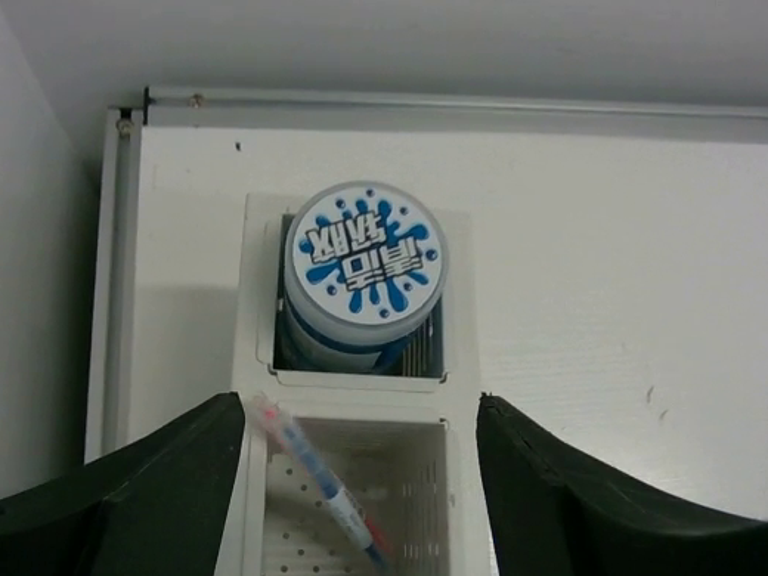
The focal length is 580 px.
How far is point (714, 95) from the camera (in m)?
0.534
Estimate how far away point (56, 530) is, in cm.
6.7
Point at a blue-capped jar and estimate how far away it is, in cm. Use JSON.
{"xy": [367, 248], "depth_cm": 22.4}
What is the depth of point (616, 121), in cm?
50.0
